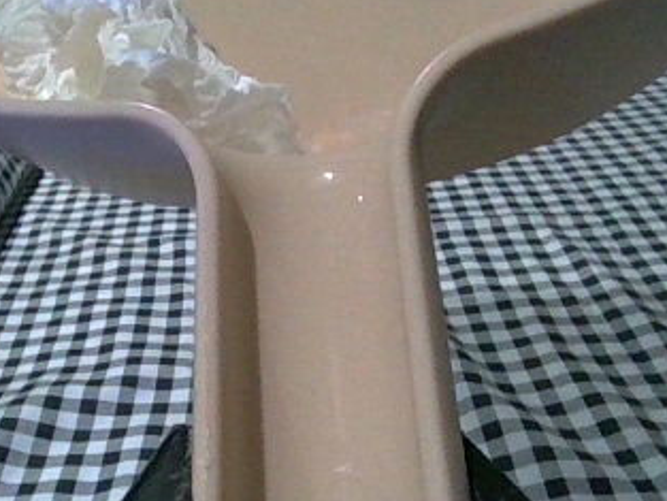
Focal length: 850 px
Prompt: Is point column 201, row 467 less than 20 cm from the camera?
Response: Yes.

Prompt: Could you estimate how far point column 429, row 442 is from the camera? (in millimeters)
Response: 84 mm.

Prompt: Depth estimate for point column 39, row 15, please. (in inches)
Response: 7.3 in.

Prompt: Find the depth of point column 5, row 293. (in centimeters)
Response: 63.0 cm.

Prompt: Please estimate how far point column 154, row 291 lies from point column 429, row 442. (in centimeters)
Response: 55.4 cm.

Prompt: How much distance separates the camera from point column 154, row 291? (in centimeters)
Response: 61.9 cm.

